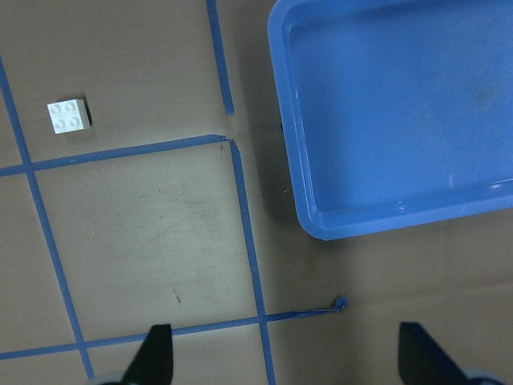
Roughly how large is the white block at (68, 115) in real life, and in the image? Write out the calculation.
Physical size ≈ 3.1 cm
Edges: (66, 101), (71, 130)
Apparent size = √((71 − 66)² + (130 − 101)²) = 29 px
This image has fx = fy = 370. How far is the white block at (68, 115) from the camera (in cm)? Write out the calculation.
Distance from the camera = focal length × physical size ÷ apparent size = 370 × 3.1 ÷ 29 = 39.6 cm
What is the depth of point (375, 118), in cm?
42.5
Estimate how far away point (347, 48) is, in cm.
40.6
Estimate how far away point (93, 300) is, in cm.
47.3
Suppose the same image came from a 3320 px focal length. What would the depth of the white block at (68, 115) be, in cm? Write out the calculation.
Distance from the camera = focal length × physical size ÷ apparent size = 3320 × 3.1 ÷ 29 = 354.9 cm
